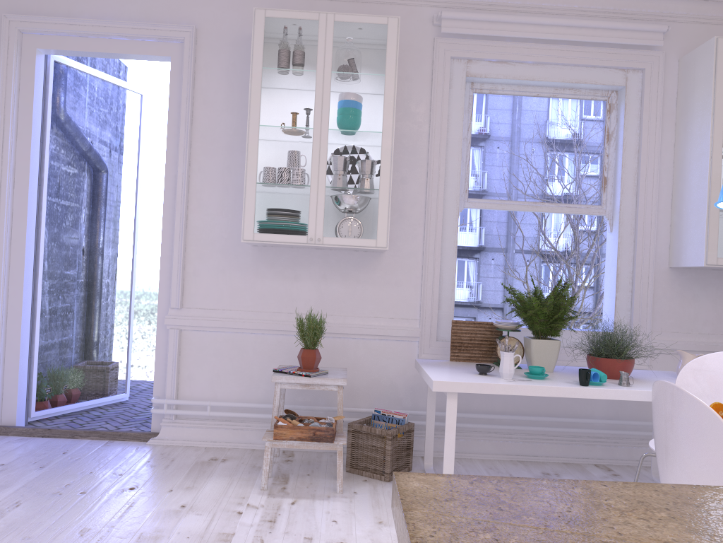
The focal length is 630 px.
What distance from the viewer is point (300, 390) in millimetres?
3878

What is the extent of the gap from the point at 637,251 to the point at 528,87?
125 centimetres

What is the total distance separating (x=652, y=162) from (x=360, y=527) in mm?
2846

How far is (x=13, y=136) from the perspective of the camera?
12.6 feet

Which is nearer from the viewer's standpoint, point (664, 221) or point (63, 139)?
point (664, 221)

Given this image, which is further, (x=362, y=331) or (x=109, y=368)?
(x=109, y=368)

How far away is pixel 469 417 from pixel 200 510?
1745 millimetres

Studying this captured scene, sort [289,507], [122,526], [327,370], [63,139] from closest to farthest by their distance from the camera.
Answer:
[122,526], [289,507], [327,370], [63,139]

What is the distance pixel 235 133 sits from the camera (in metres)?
3.87

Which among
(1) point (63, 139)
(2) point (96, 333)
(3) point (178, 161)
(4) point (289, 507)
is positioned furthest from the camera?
(2) point (96, 333)

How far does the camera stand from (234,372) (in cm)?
387

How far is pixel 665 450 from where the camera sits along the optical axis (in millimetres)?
1698

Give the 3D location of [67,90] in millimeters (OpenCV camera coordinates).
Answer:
(-1987, -1224, 4231)

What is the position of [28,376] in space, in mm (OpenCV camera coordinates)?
(-2146, 676, 4036)

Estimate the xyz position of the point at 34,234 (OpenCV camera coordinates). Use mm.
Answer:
(-2083, -236, 3986)

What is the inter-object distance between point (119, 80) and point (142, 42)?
2.88ft

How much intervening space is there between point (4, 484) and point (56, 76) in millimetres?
2601

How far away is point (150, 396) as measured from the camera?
16.9 ft

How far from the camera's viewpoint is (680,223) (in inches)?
150

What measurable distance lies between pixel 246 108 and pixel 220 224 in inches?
28.9

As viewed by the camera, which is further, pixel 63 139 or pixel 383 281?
pixel 63 139

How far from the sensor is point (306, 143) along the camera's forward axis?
3489 mm

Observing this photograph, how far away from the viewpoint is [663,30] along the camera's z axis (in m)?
3.82
